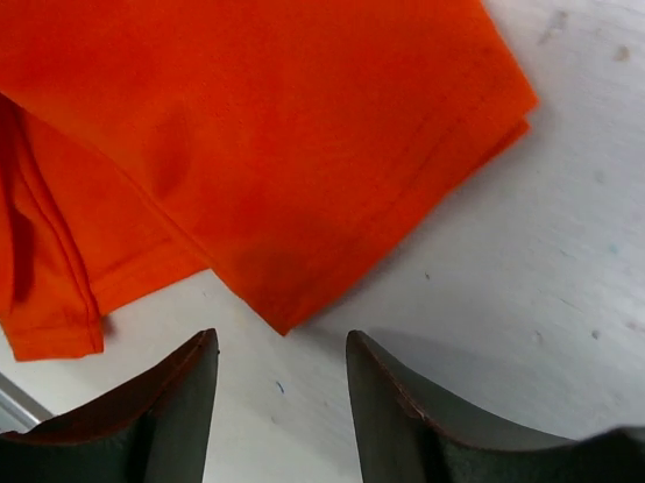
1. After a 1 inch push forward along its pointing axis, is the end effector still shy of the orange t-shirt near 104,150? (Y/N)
Y
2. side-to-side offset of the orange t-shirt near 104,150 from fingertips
Just about 6.0 centimeters left.
